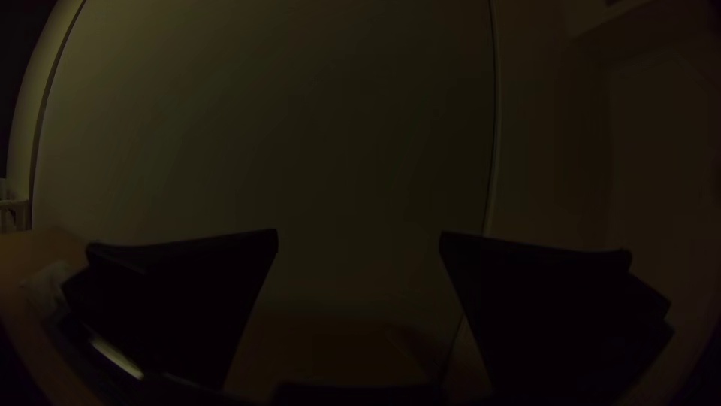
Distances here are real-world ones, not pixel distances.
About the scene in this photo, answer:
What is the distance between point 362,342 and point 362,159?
1.455 feet

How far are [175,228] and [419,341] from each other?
777 mm

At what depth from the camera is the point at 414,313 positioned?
65.6cm

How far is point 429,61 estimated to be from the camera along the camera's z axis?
70.3 centimetres

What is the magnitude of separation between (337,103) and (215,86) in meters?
0.34

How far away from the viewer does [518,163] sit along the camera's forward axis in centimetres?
65.2

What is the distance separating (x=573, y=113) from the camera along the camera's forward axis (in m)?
0.48

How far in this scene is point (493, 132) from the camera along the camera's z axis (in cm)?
73.5

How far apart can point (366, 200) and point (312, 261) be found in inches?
8.07

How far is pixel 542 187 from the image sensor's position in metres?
0.56

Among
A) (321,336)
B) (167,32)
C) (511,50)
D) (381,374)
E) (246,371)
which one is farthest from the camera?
(511,50)

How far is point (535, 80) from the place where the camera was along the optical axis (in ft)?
1.99

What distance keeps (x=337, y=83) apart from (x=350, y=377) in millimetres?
667

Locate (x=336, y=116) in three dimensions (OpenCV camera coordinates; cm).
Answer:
(-5.8, -14.0, 64.3)

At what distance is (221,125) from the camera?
0.59 meters

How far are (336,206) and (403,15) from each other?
61.3cm

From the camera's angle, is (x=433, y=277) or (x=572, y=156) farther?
(x=433, y=277)

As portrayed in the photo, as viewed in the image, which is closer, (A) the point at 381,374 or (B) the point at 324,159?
(A) the point at 381,374

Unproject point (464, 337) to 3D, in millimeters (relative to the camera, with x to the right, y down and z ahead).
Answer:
(340, 538, 658)

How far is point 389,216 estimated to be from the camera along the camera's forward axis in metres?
0.66

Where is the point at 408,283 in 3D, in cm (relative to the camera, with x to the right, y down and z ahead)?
(13.7, 31.0, 65.8)

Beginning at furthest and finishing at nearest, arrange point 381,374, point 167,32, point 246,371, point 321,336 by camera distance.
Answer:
point 167,32 > point 321,336 > point 381,374 > point 246,371

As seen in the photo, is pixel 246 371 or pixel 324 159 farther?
pixel 324 159
